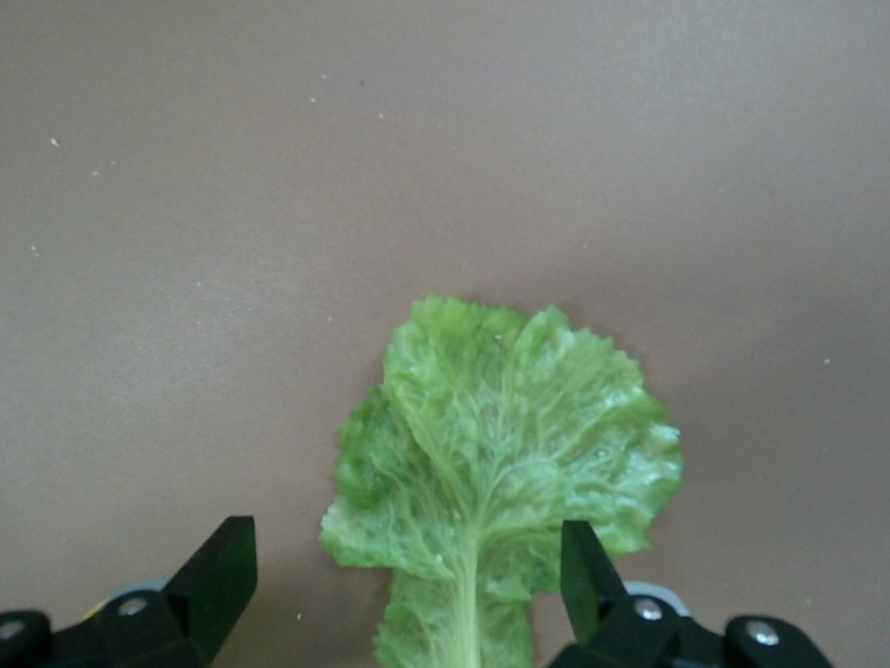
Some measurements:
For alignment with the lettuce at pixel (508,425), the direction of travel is right.
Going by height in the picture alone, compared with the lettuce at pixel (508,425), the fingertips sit lower.
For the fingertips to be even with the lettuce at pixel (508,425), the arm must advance 15 mm.
